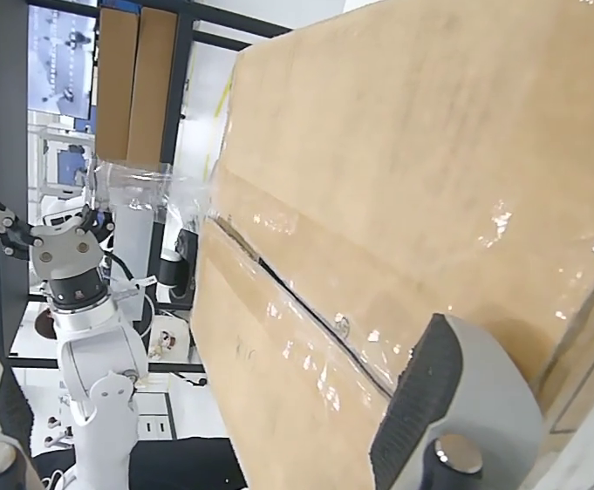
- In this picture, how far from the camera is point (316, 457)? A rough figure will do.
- approximately 161 millimetres
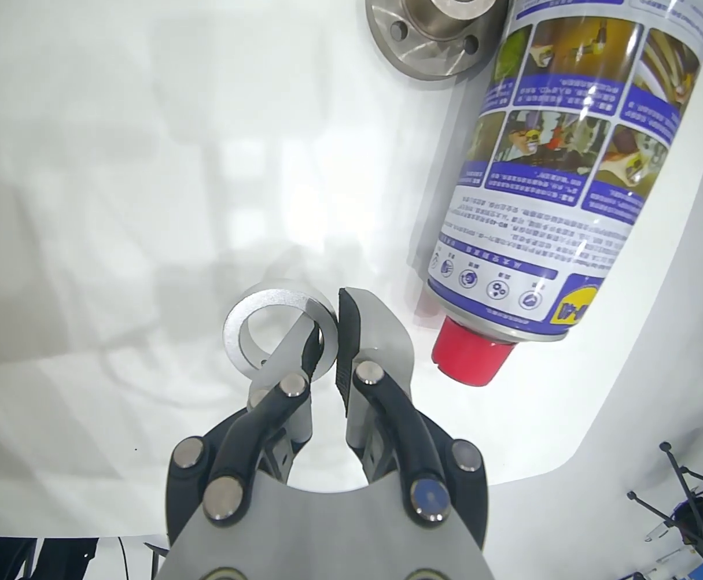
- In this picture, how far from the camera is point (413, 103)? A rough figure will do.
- approximately 121 millimetres
